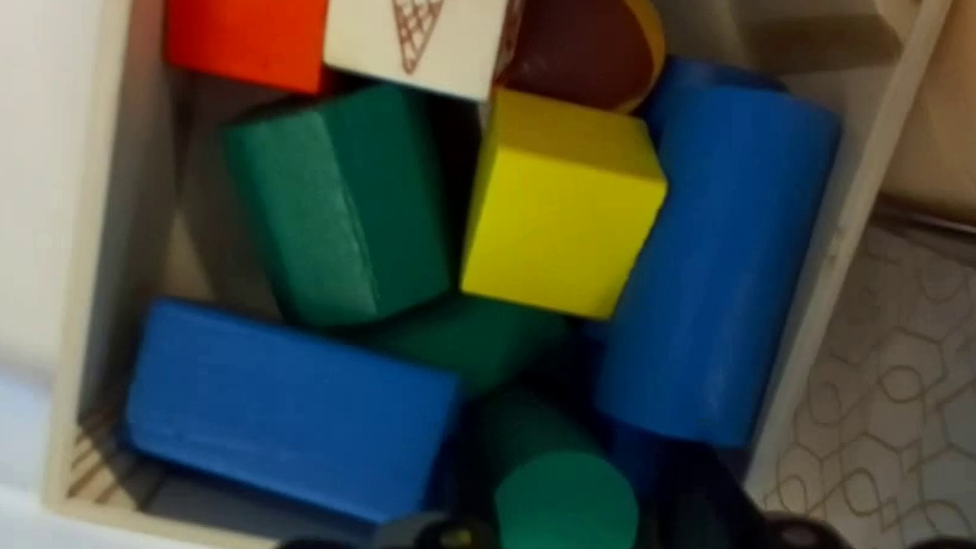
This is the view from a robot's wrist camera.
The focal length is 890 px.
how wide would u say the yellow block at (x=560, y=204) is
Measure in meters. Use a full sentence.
The span of the yellow block at (x=560, y=204) from edge to edge is 0.032 m.
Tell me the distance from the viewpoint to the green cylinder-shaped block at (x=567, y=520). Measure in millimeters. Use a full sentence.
From where the picture was taken, the green cylinder-shaped block at (x=567, y=520) is about 162 mm away.
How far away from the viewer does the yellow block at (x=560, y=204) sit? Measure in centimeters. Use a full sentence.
The yellow block at (x=560, y=204) sits 15.1 cm from the camera.
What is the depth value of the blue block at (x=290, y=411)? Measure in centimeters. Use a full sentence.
The depth of the blue block at (x=290, y=411) is 15.9 cm.
